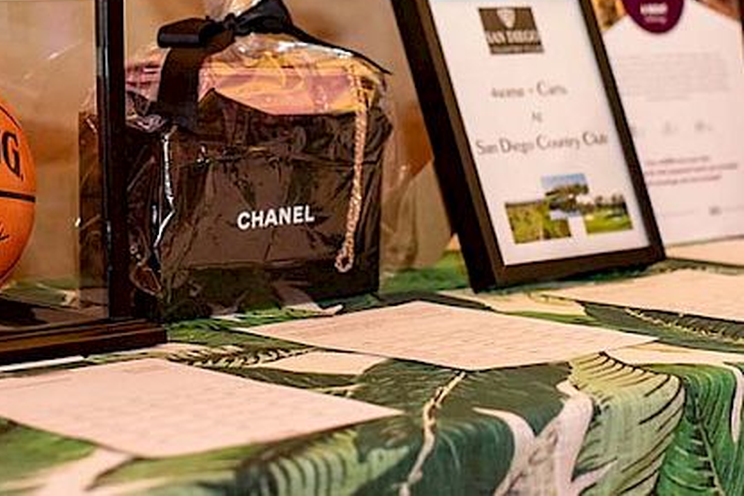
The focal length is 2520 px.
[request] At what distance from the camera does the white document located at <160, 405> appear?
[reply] 187.5 cm.
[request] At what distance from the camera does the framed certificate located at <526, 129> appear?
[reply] 243.9 cm.
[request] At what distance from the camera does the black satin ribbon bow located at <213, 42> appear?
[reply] 228.2 cm.
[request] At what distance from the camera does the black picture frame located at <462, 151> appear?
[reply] 236.8 cm.
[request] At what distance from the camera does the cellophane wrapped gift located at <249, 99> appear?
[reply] 223.2 cm.
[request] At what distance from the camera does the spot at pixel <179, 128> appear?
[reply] 219.9 cm.
